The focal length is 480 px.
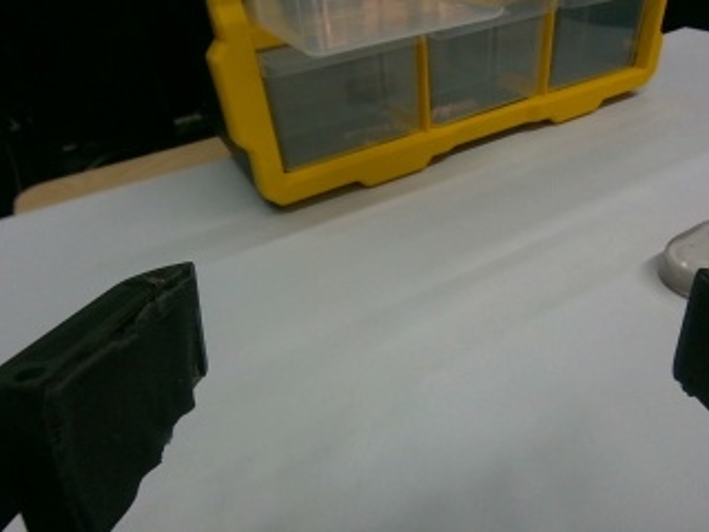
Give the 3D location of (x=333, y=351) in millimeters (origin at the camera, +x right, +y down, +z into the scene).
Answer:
(-10, 43, 246)

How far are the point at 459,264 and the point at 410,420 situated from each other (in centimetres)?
11.0

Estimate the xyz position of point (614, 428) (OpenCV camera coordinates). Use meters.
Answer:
(0.111, 0.069, 0.195)

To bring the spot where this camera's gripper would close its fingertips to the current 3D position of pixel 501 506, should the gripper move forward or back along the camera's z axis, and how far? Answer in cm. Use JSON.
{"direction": "forward", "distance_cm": 6.5}

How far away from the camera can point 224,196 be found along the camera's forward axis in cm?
37.9

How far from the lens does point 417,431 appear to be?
20.6 centimetres

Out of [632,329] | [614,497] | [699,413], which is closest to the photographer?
[614,497]

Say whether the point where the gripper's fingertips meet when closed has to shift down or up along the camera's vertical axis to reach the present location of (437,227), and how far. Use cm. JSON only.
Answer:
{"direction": "up", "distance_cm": 3.4}

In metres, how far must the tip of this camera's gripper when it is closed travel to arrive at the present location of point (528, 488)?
0.115

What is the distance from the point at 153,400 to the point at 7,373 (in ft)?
0.067

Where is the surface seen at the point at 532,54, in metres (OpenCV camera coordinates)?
(0.147, -0.175, 0.385)

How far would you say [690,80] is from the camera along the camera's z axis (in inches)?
18.59

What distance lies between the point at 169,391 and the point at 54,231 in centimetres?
34.2

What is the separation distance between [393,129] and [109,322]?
0.317 metres

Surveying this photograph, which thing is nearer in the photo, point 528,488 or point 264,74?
point 528,488

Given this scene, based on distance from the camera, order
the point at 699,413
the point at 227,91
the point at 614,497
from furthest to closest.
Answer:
the point at 227,91 > the point at 699,413 > the point at 614,497

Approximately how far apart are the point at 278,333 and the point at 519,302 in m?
0.132

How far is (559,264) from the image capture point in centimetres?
27.7

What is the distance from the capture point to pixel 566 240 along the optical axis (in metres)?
0.294

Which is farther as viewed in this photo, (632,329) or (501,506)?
(632,329)

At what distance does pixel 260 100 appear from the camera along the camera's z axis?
0.299m

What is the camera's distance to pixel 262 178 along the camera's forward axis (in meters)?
0.328

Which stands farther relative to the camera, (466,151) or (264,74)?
(466,151)

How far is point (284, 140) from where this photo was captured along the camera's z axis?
32.5cm

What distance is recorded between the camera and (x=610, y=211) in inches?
12.30

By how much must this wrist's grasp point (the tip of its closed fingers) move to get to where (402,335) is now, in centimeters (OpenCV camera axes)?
(0.6, 2.9, 13.7)
